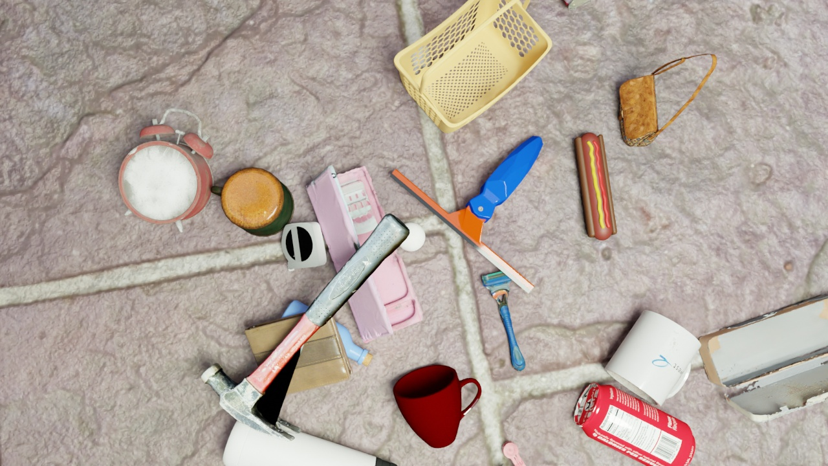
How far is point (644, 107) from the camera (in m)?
0.755
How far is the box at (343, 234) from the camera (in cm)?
78.4
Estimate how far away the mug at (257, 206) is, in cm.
79.7
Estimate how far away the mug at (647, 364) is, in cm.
80.4
